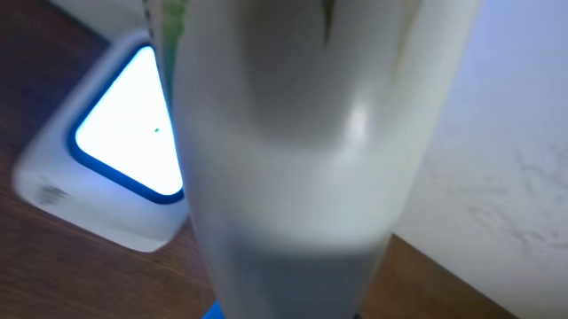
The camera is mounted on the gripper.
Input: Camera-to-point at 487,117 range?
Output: 20.8 centimetres
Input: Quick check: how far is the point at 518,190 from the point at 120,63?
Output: 34.0 centimetres
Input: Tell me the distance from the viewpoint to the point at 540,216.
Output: 28.5 centimetres
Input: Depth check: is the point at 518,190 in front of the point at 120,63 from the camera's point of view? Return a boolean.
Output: false
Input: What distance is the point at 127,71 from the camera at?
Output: 17.1 centimetres
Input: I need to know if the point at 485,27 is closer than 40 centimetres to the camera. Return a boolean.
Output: true
